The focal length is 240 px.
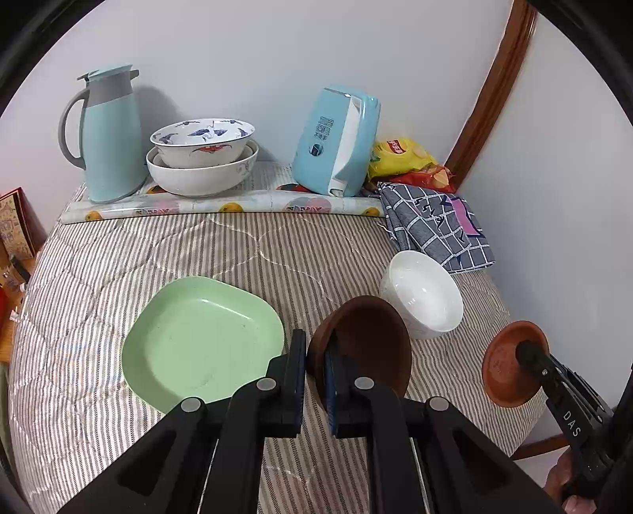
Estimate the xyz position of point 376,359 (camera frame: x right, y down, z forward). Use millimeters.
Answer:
(37, 50, 134)

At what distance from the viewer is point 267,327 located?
0.767 ft

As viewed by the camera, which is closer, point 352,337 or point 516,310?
point 352,337

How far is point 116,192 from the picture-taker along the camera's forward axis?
303mm

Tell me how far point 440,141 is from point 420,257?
0.484 m

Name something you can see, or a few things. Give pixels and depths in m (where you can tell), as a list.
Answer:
- blue kettle (336,142): 0.360 m
- pale blue jug (109,135)
- checked cloth (431,225)
- striped table (237,245): 0.324 m
- dark brown bowl (368,348): 0.135 m

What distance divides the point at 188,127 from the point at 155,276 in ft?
1.001

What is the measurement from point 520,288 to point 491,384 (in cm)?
52.1

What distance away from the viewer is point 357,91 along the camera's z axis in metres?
0.304

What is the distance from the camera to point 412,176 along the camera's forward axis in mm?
482

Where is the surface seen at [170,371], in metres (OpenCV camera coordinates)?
(-0.137, 0.093, 0.192)

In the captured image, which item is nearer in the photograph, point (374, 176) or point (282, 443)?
point (282, 443)

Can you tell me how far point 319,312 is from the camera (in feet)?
0.956

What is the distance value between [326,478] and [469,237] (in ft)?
1.698

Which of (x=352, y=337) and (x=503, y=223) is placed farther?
(x=503, y=223)

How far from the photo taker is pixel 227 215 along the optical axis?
0.354 meters

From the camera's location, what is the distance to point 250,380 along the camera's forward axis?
212 millimetres

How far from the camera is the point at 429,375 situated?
271mm
